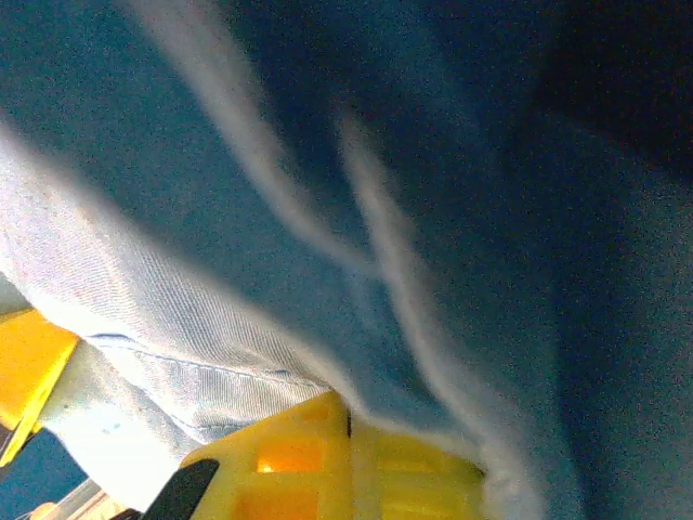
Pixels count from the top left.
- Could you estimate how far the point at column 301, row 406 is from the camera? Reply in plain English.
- The point at column 301, row 406 has a depth from the camera of 81 mm.
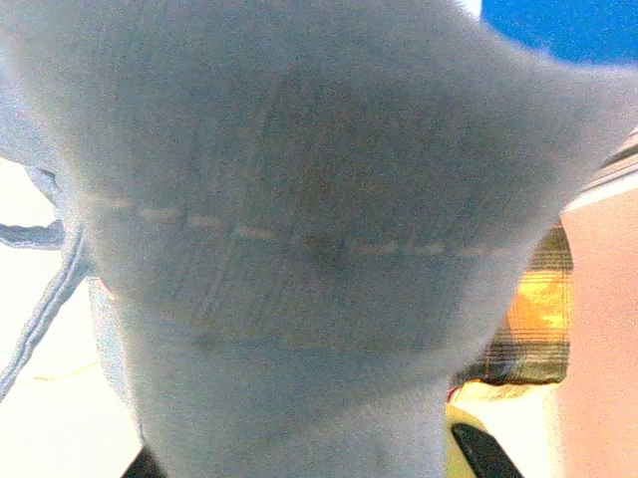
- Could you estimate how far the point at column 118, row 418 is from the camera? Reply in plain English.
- The point at column 118, row 418 has a depth from the camera of 284 mm.
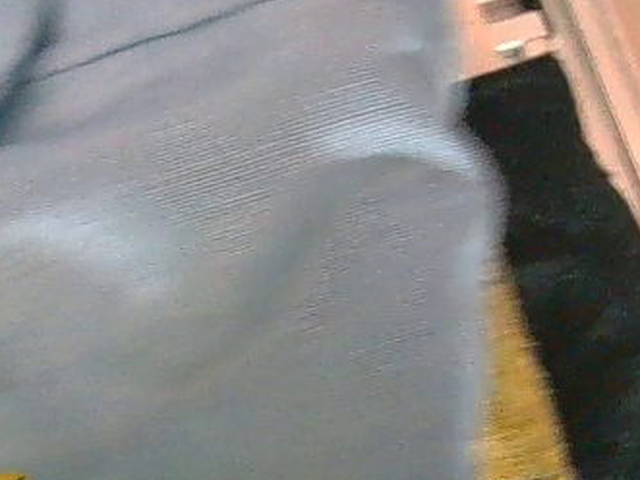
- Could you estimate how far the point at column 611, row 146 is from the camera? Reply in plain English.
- The point at column 611, row 146 has a depth from the camera of 277 mm.
